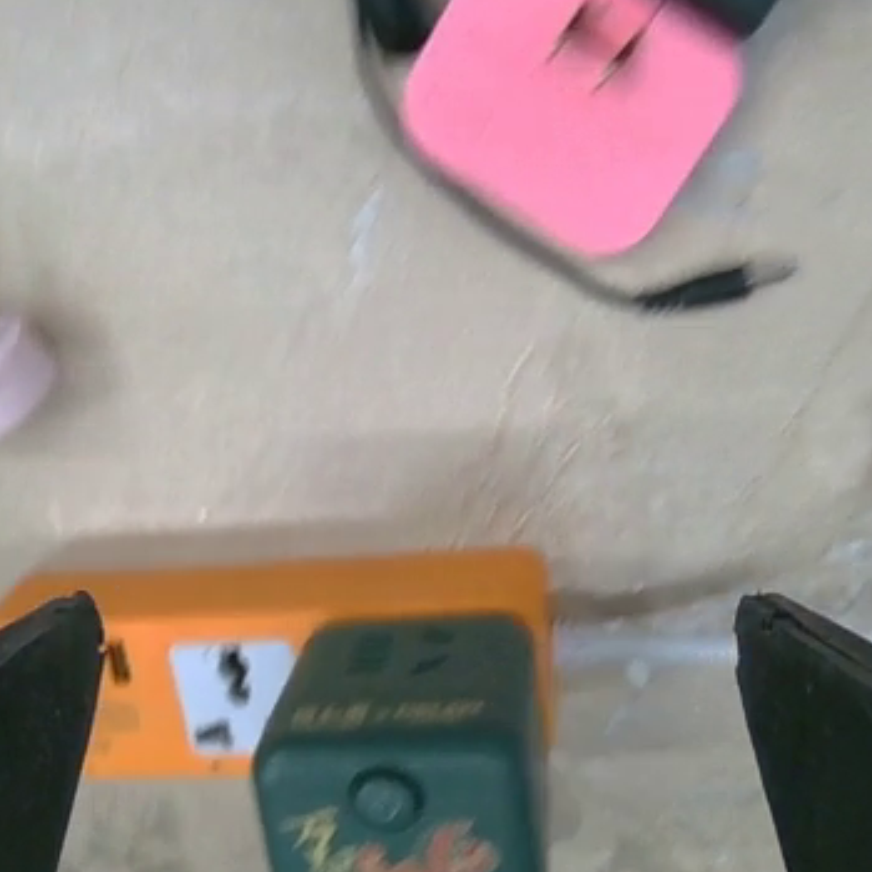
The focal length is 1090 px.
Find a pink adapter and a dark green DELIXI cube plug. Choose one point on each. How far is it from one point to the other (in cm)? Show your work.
Pink adapter: at (579, 78), depth ~ 23.5 cm
Dark green DELIXI cube plug: at (402, 748), depth ~ 21.1 cm
Offset in the image plane ~ 14.4 cm
Depth offset = 23.5 - 21.1 = 2.4 cm
Total distance = sqrt(offset in the image plane**2 + depth offset**2) = sqrt(14.4**2 + 2.4**2) = 14.6 cm
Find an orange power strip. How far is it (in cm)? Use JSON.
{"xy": [213, 626], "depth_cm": 27.7}
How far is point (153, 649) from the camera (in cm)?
28.2
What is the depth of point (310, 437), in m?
0.290
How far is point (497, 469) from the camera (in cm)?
28.5
